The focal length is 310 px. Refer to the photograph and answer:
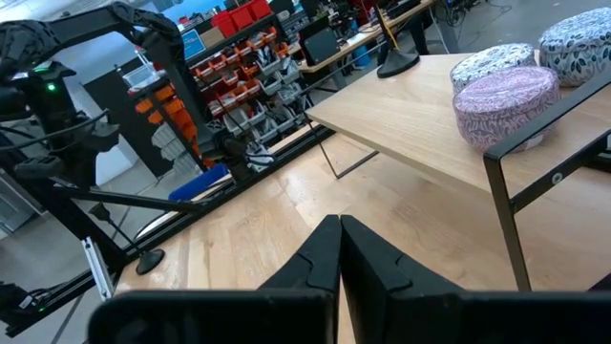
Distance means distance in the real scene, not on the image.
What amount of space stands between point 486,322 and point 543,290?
12.31 inches

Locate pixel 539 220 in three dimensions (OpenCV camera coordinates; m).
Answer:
(0.249, 0.049, 0.327)

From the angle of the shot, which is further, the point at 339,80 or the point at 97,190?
the point at 339,80

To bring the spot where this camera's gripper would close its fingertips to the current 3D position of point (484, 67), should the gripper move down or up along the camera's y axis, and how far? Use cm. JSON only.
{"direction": "up", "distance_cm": 10.4}

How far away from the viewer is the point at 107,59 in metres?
4.02

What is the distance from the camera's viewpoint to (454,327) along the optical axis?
0.04 meters

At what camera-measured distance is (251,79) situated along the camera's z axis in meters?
2.38

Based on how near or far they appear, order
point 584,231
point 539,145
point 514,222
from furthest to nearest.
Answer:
point 584,231, point 539,145, point 514,222

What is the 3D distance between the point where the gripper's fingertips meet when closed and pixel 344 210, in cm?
40.6

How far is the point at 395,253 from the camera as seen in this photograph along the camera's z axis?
0.07 metres

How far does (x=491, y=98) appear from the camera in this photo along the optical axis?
20.1 cm

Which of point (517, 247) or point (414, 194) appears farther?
point (414, 194)

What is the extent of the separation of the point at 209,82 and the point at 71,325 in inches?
88.74

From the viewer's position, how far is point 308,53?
2364mm

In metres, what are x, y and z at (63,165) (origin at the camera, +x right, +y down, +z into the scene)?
(-0.393, -0.015, 0.492)

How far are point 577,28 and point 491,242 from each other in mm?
211

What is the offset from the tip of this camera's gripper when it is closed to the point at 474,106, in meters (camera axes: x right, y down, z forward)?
(0.101, -0.064, 0.095)

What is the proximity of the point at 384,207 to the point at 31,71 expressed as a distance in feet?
1.87

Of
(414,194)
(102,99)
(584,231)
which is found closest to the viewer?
(584,231)

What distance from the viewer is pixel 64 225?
0.66m

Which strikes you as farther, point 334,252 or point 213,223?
point 213,223

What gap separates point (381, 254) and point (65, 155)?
60.6cm

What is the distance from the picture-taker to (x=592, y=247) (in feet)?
0.92

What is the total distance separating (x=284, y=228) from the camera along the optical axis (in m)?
0.55

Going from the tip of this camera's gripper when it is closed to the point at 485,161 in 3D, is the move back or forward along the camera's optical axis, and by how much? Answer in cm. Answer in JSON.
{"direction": "forward", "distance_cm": 6.4}

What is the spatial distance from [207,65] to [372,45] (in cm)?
138.7

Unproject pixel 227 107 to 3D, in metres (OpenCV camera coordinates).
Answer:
(-0.621, -0.523, 2.402)
